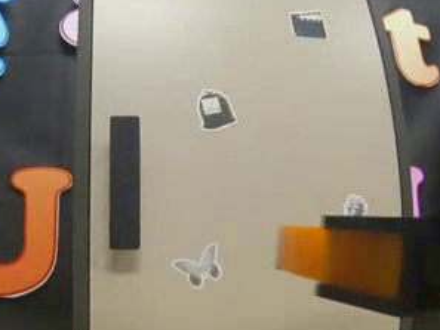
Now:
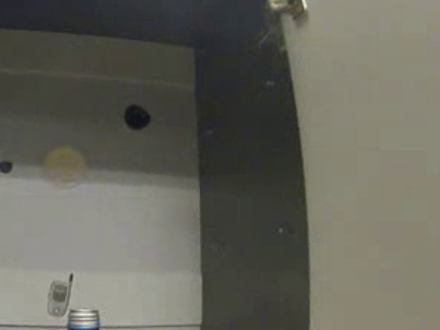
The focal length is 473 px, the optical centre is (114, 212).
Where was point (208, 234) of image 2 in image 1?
hidden
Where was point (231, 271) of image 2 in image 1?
hidden
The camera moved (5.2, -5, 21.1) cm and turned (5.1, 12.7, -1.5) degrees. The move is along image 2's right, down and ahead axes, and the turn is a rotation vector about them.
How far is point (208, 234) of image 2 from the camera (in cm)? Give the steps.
In image 1: hidden, so can't triangulate
Depth by eye ≈ 55.2 cm
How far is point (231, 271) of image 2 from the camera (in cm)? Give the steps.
In image 1: hidden, so can't triangulate
Depth by eye ≈ 48.1 cm
